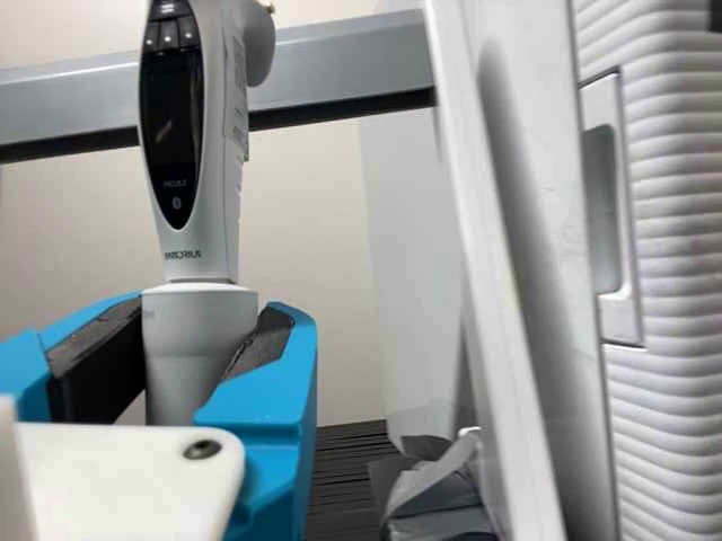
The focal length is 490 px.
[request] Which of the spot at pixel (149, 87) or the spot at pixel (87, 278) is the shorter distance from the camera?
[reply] The spot at pixel (149, 87).
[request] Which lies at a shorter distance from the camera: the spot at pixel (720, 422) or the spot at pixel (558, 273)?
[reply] The spot at pixel (720, 422).
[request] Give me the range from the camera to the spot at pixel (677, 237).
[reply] 0.187m.
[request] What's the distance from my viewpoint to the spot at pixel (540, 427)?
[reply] 0.207m.
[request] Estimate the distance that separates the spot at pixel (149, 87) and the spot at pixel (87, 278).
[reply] 0.855m.
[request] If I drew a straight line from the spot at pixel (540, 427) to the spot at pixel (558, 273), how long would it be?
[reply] 0.074m.
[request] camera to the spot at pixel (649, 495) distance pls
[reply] 0.209m.
